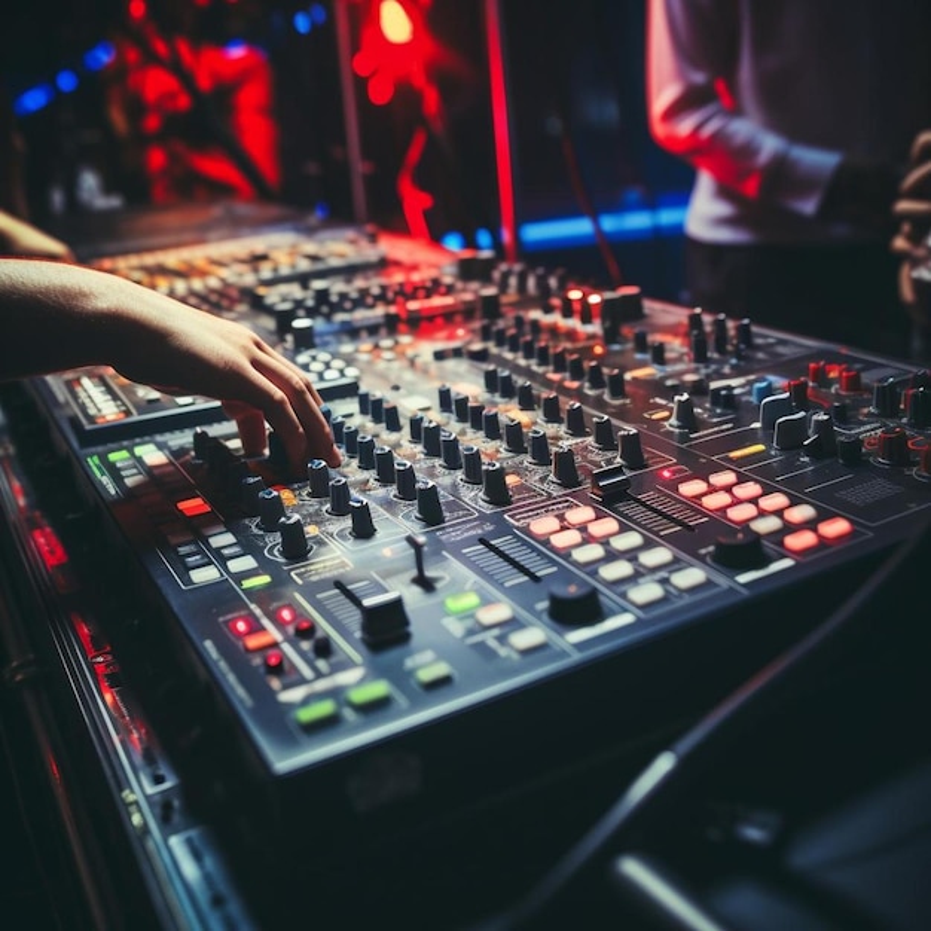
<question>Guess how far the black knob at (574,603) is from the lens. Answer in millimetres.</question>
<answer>820</answer>
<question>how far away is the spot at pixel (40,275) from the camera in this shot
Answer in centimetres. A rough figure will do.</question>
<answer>97</answer>
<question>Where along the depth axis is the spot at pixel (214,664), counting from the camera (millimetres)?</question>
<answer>811</answer>
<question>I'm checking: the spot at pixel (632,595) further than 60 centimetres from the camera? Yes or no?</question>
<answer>Yes.</answer>
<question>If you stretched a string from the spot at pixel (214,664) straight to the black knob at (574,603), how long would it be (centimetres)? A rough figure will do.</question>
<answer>19</answer>
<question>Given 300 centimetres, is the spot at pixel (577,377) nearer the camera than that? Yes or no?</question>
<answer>Yes.</answer>
